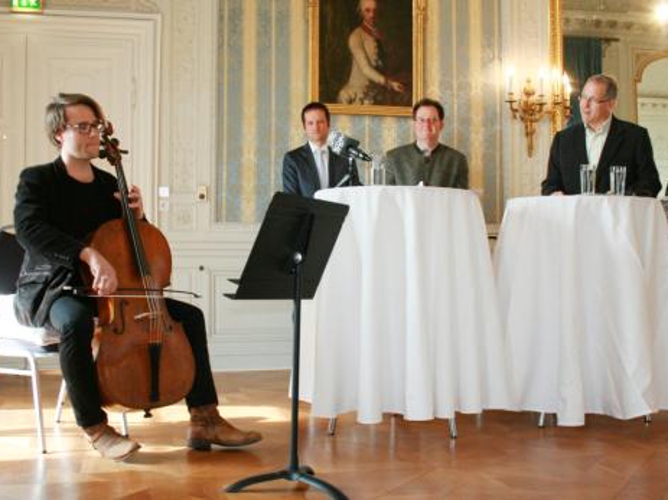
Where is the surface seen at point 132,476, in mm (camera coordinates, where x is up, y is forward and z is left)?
(-725, 2689, 646)

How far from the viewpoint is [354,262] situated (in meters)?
3.25

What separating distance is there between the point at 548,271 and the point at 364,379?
94 cm

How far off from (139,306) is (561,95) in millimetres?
4309

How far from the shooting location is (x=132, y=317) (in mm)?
2795

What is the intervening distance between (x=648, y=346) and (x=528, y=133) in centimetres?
308

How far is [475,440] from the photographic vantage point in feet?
10.7

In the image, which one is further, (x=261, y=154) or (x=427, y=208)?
(x=261, y=154)

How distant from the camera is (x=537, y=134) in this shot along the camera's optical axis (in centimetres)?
625

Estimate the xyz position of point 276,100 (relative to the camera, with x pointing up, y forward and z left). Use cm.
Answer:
(105, 590, 41)

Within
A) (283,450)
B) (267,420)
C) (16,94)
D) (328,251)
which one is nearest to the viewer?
(328,251)

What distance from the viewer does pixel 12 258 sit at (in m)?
3.47

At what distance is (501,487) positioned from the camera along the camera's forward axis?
8.35 feet

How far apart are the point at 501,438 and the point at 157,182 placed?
130 inches

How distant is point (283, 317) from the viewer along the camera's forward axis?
592 cm

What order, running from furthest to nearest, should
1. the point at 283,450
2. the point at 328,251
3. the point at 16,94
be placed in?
the point at 16,94
the point at 283,450
the point at 328,251

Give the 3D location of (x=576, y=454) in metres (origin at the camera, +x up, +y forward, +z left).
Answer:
(-0.73, 3.00, -0.87)

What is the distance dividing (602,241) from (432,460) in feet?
4.01

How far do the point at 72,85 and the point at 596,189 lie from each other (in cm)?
356

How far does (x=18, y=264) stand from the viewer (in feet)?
11.5

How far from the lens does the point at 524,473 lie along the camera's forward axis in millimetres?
2725

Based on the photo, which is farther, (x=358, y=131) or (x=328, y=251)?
(x=358, y=131)

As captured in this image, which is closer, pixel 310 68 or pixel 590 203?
pixel 590 203
